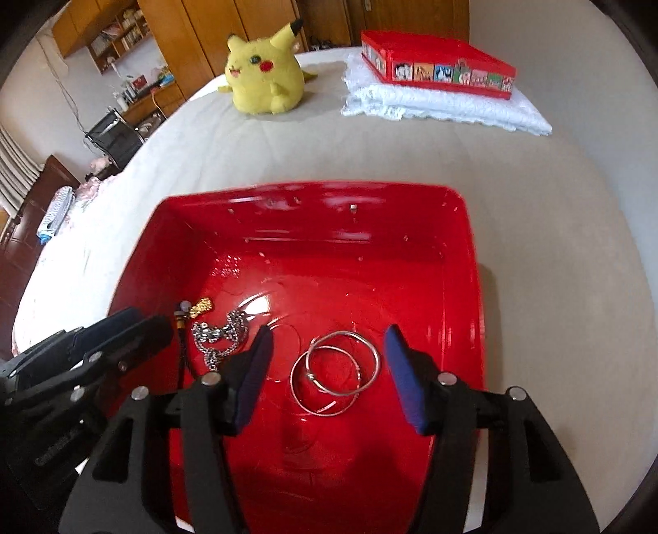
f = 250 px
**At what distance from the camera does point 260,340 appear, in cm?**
Point 260,340 sits about 10.6 cm away.

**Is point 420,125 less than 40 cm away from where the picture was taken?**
Yep.

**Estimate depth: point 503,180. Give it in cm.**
Roughly 22.0 cm from the viewpoint.

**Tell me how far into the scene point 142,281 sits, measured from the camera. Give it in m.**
0.177 m from the camera.

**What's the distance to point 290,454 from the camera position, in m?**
0.140 m from the camera.

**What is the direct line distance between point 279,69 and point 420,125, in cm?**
It comes to 22.0 cm.

